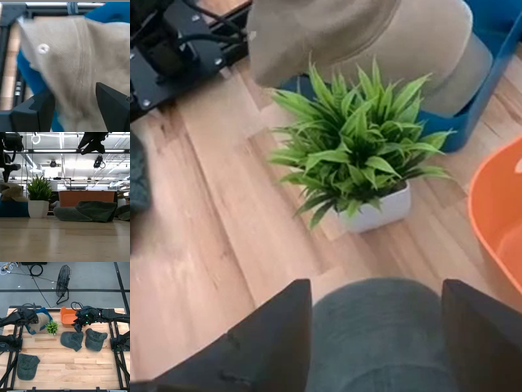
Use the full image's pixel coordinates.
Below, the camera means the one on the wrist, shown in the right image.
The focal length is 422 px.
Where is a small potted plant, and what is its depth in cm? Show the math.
Location: (351, 144)
Opposite edges: (280, 165), (419, 105)
Size in pixels = √((419 - 280)² + (165 - 105)²) = 151 px
Physical size ≈ 11.3 cm
Distance from the camera = focal length · physical size / size in pixels = 422 · 11.3 / 151 = 31.6 cm
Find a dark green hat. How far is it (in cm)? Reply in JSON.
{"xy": [376, 366], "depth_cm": 32.4}
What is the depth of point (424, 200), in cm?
41.8
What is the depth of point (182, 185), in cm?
50.2
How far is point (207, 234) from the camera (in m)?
0.464
